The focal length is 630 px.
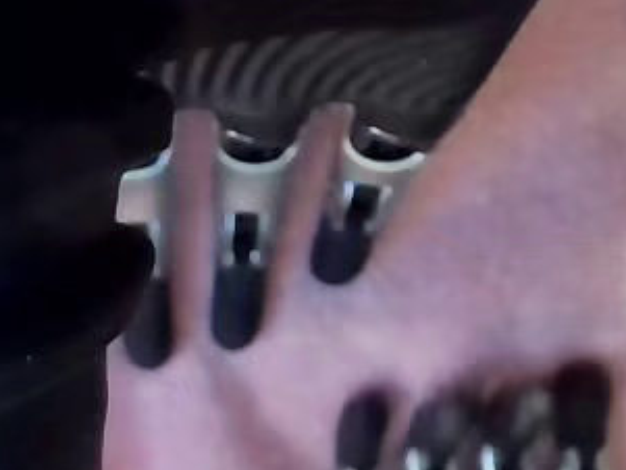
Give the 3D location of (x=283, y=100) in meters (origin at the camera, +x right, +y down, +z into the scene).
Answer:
(-0.005, -0.018, 0.094)

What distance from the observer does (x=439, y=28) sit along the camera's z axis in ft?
0.275

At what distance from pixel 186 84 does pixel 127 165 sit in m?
0.020

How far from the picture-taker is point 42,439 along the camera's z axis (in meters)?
0.063

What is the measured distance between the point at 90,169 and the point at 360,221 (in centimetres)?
11.1

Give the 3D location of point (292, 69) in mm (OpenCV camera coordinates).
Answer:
(-3, -20, 84)

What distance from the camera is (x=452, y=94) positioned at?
0.343 ft

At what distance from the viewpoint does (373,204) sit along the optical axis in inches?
6.26

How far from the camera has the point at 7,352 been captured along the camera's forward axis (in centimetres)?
5.5

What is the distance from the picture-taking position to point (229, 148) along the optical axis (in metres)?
0.141

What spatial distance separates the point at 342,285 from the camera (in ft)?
0.616

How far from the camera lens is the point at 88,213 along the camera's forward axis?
6.1 centimetres

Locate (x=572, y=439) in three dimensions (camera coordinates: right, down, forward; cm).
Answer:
(7.4, 6.0, 19.2)

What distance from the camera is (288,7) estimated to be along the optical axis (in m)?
0.072

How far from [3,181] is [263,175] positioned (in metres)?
0.102
